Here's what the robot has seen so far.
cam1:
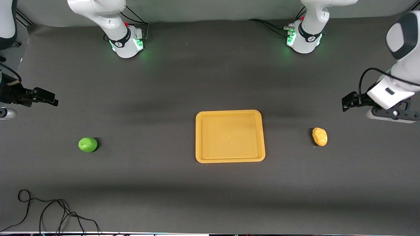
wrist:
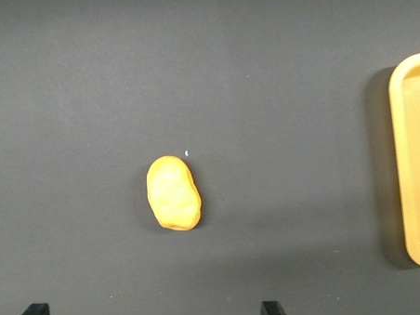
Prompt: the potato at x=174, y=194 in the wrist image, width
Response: 5.9 cm

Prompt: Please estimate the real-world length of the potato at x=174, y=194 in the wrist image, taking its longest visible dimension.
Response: 9.2 cm

